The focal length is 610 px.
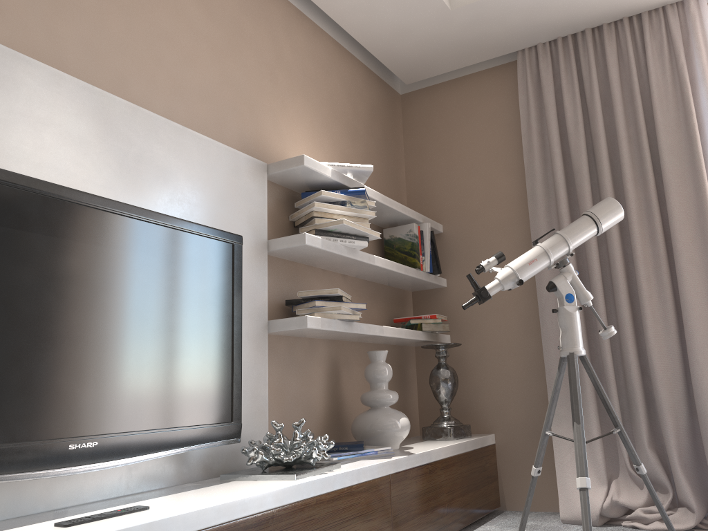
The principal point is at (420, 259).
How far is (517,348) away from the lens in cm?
329

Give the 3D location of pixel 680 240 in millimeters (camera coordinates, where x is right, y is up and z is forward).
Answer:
(1205, 86, 2820)

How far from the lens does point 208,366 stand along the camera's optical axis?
6.22 feet

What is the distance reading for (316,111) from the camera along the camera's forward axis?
9.83 ft

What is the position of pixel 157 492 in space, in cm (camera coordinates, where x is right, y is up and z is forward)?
(-77, -68, 177)

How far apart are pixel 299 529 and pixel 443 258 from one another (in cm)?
204

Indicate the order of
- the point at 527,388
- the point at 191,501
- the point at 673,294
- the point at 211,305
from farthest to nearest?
the point at 527,388, the point at 673,294, the point at 211,305, the point at 191,501

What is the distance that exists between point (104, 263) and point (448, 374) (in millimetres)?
1884

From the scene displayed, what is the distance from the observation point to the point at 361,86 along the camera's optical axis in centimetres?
345

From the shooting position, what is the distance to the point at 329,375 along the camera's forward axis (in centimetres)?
277

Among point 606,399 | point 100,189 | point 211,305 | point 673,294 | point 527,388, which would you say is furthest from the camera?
point 527,388

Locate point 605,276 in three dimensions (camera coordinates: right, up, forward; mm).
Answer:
(927, -84, 3058)

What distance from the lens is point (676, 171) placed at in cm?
292

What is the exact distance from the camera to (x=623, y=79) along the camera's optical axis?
320cm

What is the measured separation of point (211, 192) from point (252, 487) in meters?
1.05

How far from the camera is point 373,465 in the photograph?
2166 mm

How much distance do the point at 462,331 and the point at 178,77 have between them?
6.48 feet

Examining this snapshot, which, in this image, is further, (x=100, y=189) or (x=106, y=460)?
(x=100, y=189)

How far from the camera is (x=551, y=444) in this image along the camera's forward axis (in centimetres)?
312

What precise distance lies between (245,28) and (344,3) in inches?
23.0

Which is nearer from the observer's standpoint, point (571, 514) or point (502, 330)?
point (571, 514)

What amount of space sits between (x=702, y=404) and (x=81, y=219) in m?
2.43

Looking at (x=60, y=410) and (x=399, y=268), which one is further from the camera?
(x=399, y=268)
